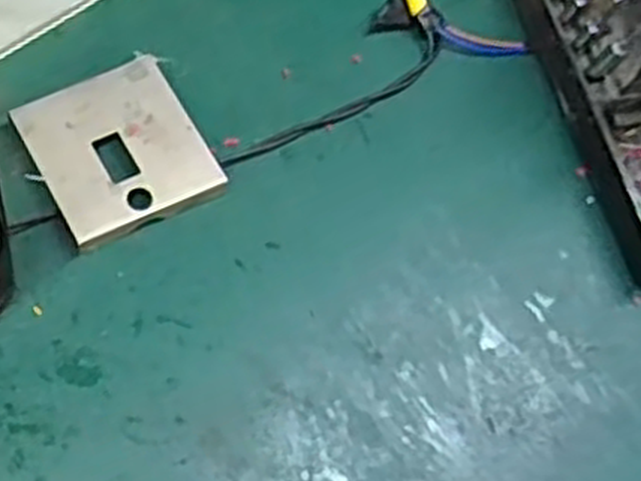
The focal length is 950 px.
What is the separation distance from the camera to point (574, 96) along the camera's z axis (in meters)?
0.421

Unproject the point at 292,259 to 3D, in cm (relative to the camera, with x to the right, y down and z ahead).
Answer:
(-1.2, 0.8, 37.4)

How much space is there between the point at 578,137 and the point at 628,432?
11.7cm

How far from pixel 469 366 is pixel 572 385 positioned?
36 millimetres

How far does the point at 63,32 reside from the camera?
15.70 inches

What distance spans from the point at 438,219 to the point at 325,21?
0.329 ft

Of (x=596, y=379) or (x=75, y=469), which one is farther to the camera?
(x=596, y=379)

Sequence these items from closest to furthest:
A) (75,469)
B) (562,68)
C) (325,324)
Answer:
1. (75,469)
2. (325,324)
3. (562,68)

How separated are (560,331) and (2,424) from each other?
0.678 ft

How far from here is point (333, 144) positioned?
1.310ft

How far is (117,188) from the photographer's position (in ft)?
1.181

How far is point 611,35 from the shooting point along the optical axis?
41.4 cm

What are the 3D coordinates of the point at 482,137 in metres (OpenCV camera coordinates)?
(0.060, -0.041, 0.420)

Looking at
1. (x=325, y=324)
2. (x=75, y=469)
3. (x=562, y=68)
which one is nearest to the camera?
(x=75, y=469)

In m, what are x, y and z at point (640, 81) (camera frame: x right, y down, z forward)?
(0.113, -0.059, 0.410)

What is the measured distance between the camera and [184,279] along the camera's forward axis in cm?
35.9

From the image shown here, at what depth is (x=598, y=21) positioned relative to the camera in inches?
16.46

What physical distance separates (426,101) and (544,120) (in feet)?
0.156

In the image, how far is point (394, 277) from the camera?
38.2 centimetres

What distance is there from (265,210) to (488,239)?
0.086 meters

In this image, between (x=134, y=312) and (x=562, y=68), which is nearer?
(x=134, y=312)

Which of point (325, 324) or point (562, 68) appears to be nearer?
point (325, 324)

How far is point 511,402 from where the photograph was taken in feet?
1.205
